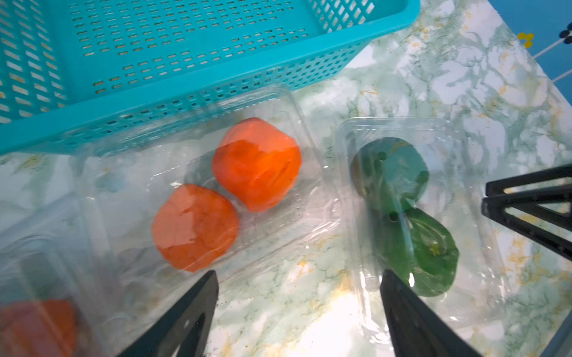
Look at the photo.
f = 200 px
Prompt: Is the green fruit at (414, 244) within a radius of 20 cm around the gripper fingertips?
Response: yes

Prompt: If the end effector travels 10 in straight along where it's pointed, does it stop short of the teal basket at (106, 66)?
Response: no

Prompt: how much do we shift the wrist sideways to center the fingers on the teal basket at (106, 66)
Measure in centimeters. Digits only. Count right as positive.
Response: -20.6

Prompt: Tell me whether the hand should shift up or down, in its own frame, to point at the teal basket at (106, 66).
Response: up

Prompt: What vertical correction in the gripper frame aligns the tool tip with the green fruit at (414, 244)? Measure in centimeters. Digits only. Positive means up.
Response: -4.9

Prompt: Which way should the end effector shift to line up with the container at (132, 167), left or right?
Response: left

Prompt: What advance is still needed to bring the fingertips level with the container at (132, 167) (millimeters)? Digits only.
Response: 115

